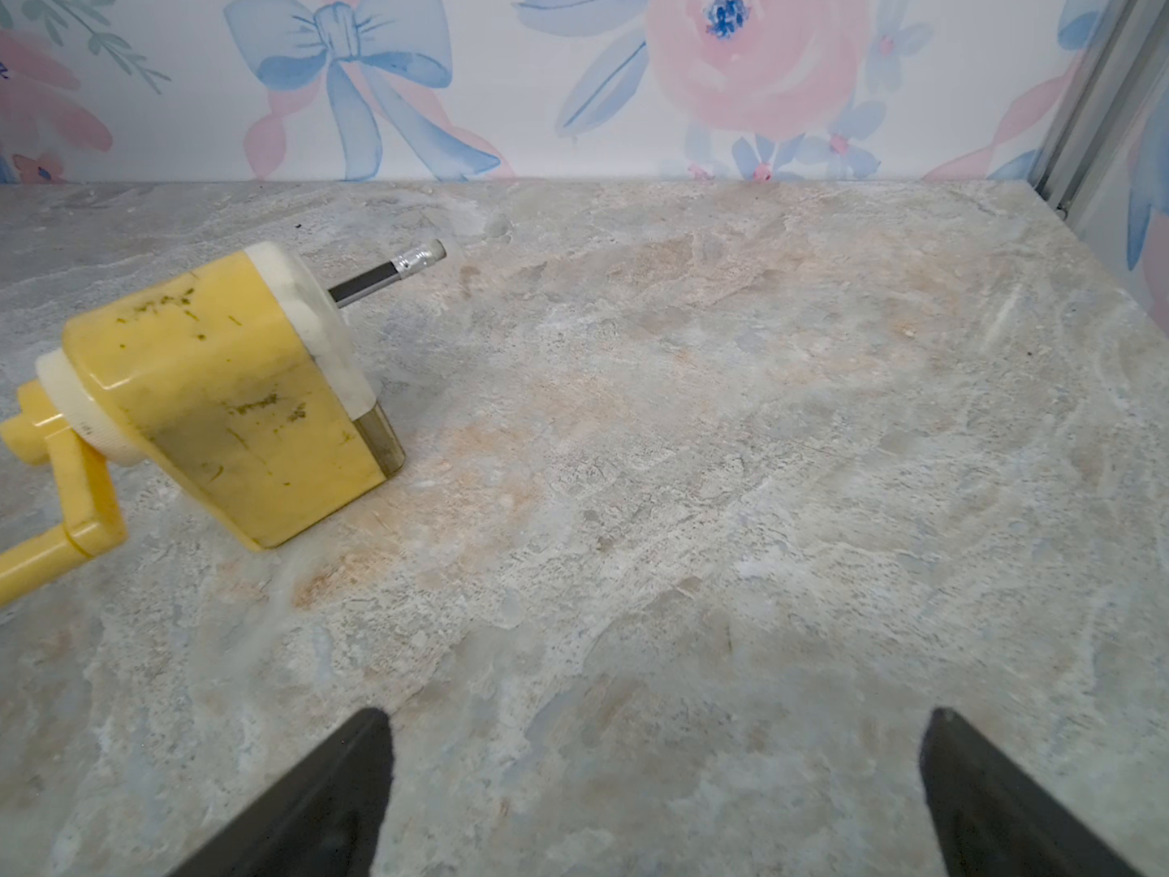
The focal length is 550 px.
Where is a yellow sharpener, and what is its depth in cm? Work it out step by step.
Pixel: (204, 377)
Edge pixels: (175, 278), (229, 529)
Size in the image = √((229 − 175)² + (529 − 278)²) = 257 px
Real size ≈ 7.6 cm
Depth = focal length × real size / size in the image = 550 × 7.6 / 257 = 16.3 cm
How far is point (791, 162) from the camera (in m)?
0.414
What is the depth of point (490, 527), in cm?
20.8
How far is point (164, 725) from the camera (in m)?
0.165
